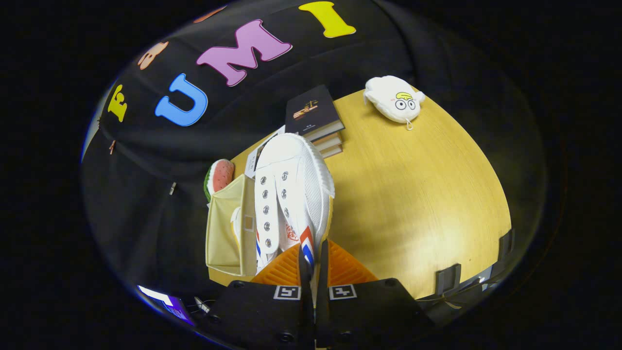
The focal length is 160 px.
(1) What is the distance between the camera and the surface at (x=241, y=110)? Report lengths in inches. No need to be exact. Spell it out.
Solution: Twenty-seven inches.
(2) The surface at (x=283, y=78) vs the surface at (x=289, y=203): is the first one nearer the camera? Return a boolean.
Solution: False
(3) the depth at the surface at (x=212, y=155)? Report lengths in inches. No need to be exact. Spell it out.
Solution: Thirty-four inches.
